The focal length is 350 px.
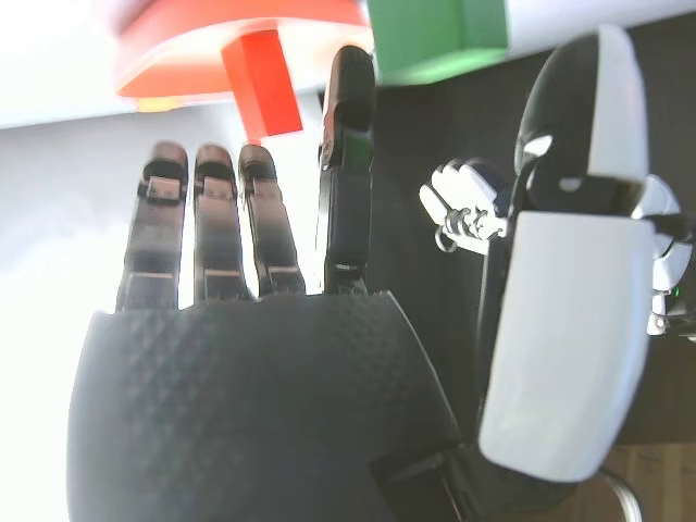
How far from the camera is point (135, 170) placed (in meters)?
0.437

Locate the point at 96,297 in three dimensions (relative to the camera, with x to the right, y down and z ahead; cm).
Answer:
(-30.4, 2.1, 40.4)

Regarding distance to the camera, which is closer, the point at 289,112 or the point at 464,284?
the point at 289,112

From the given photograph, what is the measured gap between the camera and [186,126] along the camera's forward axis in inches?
19.10

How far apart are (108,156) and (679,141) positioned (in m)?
0.901

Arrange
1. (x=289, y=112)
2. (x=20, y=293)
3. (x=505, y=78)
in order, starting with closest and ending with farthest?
1. (x=289, y=112)
2. (x=20, y=293)
3. (x=505, y=78)

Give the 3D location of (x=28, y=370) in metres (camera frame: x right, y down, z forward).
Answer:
(-0.348, 0.098, 0.356)

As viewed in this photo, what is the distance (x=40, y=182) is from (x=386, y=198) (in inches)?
25.99

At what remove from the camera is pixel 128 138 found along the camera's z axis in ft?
1.416

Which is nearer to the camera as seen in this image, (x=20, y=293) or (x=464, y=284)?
(x=20, y=293)

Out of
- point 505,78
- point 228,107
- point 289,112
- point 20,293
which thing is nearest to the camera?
point 289,112

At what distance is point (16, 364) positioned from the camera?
13.69 inches

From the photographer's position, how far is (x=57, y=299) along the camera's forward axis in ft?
1.232

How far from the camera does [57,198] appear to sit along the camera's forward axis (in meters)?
0.375

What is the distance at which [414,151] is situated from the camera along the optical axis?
0.858 meters

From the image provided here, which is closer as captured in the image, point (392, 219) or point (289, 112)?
point (289, 112)

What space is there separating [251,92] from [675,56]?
29.98 inches

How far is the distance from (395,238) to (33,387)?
73.9 cm

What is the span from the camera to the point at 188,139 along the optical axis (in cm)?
48.7

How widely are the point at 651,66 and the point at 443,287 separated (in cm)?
62.3

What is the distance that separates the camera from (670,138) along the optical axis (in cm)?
58.0

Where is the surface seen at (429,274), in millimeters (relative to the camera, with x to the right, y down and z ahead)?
(215, -15, 944)

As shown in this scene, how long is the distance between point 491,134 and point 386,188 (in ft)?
0.899
